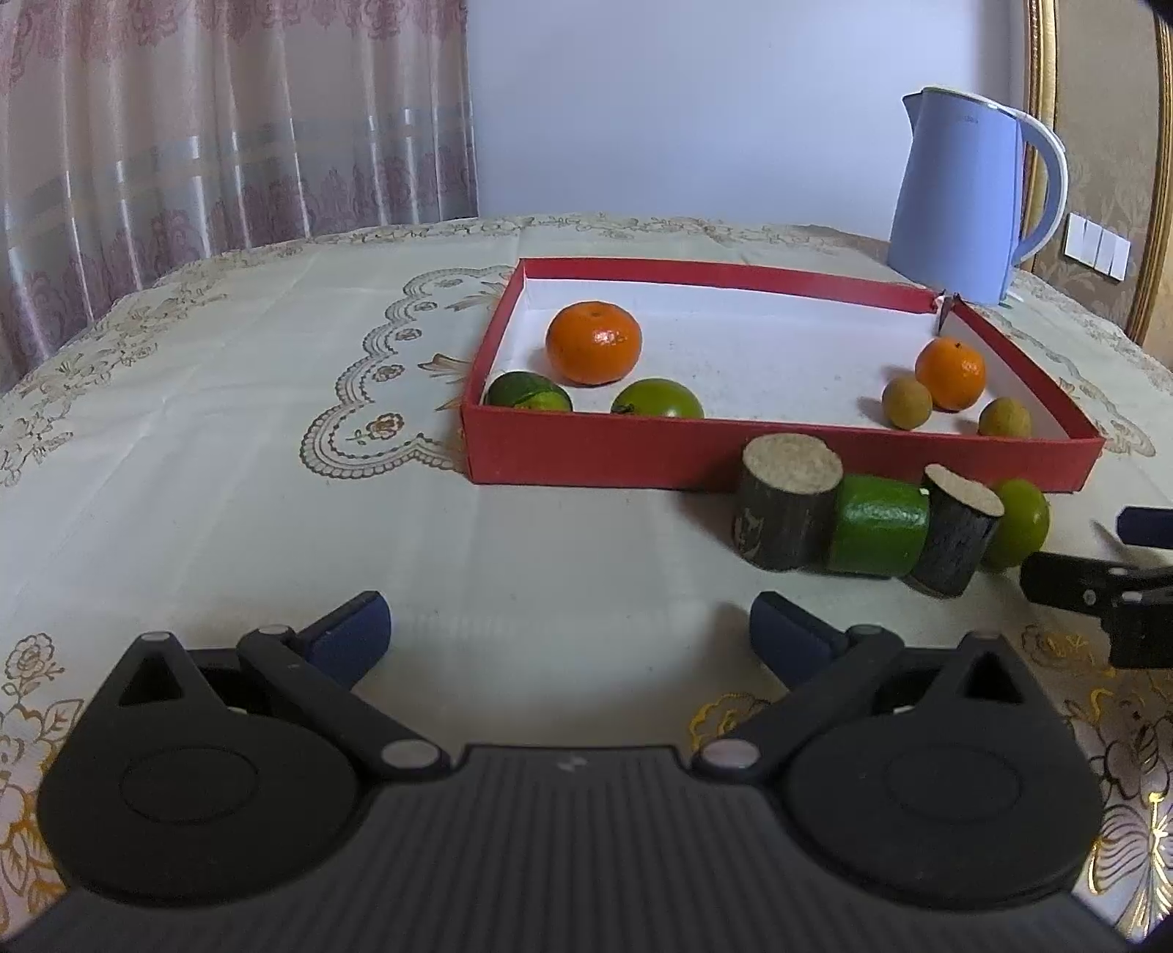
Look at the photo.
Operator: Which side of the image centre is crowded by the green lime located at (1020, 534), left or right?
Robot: right
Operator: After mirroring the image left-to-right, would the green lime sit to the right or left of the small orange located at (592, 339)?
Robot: left
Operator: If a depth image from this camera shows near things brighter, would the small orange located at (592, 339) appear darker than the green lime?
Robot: yes
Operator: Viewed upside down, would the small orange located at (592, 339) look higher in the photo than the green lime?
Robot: no
